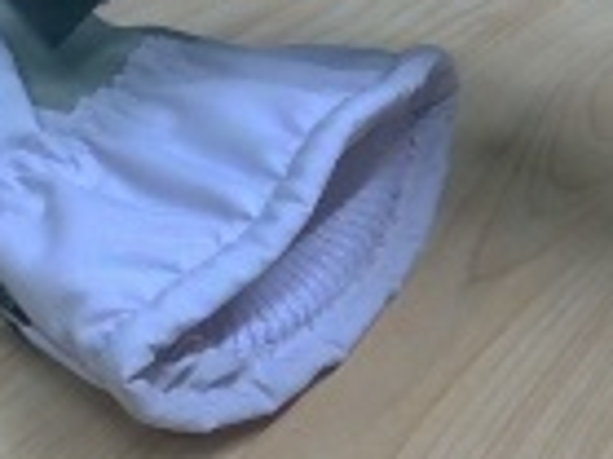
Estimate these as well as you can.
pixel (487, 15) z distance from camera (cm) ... 32.8
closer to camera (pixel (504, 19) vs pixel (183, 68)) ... pixel (183, 68)
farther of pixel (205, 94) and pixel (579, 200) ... pixel (579, 200)
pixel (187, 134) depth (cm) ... 17.9
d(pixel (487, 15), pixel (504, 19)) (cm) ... 0.6
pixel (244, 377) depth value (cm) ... 16.2
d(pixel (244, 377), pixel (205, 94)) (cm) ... 5.7
